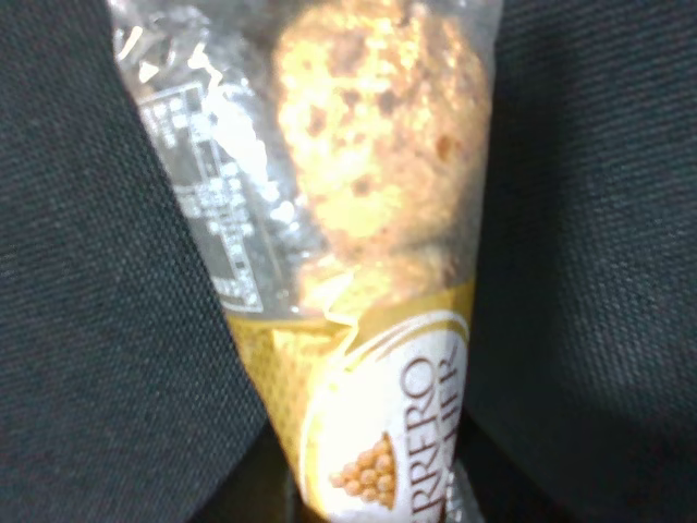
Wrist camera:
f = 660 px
Operator: Compare the depth of the spot at pixel (89,367) and the spot at pixel (625,267). Which is farther?
[A] the spot at pixel (625,267) [B] the spot at pixel (89,367)
Robot: [B] the spot at pixel (89,367)
Operator: Would you say the spot at pixel (637,216) lies more than 10 centimeters from where the camera is?
[A] Yes [B] No
Robot: [A] Yes
Operator: The spot at pixel (237,386): more than 10 centimeters from the lens or not?
[A] No [B] Yes
Robot: [B] Yes
Operator: Does the spot at pixel (106,408) sit beyond the 30 centimeters mark from the camera?
[A] Yes [B] No
Robot: [B] No
